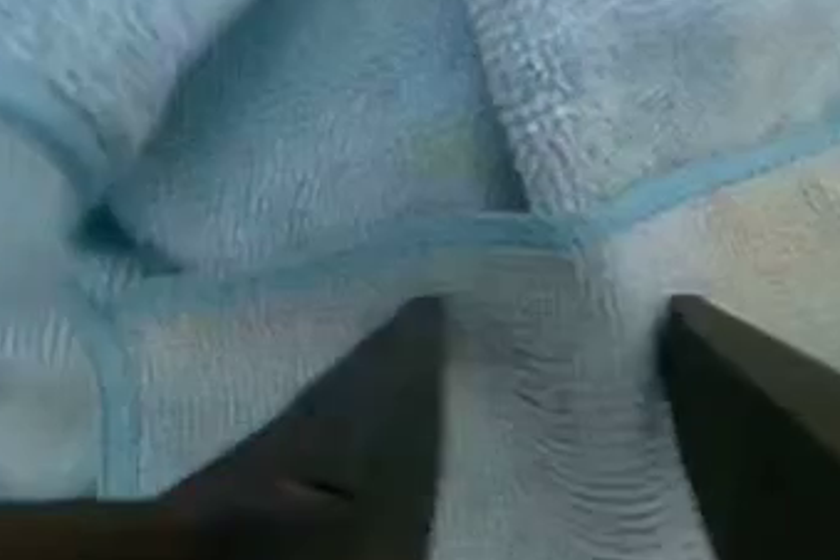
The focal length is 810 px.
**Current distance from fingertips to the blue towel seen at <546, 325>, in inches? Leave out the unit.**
0.2

